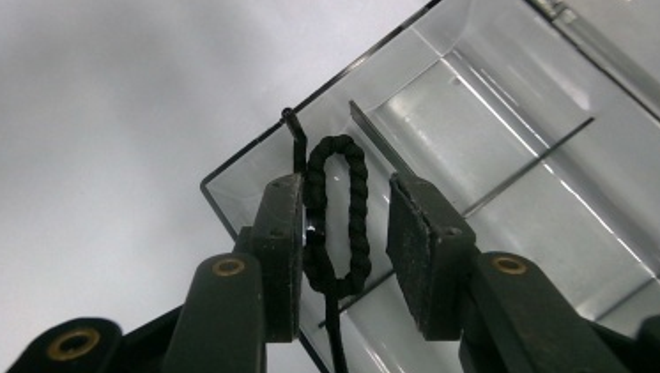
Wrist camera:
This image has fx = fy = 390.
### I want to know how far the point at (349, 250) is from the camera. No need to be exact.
16 cm

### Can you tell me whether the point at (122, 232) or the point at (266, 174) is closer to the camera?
the point at (266, 174)

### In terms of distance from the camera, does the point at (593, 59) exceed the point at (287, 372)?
no

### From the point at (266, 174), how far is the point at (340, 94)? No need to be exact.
4 cm

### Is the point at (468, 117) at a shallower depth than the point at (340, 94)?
no

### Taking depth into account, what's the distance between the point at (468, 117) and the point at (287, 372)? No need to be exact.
13 cm

